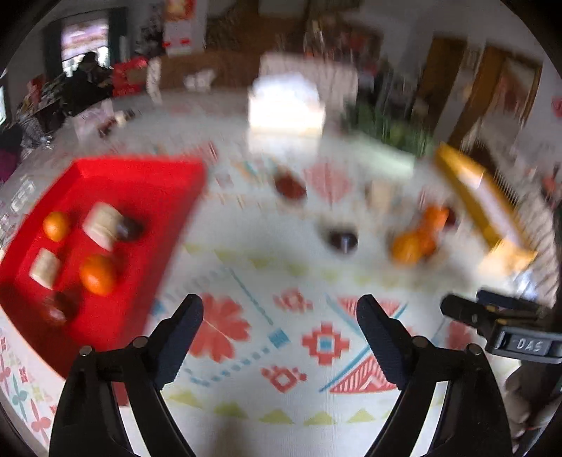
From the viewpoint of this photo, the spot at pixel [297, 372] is thirteen centimetres away.
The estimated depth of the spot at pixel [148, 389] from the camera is five centimetres.
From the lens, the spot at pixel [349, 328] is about sixteen centimetres away.
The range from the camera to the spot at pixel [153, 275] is fourteen centimetres.
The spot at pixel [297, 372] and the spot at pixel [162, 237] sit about fourteen centimetres from each other.
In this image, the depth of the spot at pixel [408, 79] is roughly two hundred forty-eight centimetres.
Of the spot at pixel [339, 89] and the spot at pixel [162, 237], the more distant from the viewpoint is the spot at pixel [339, 89].
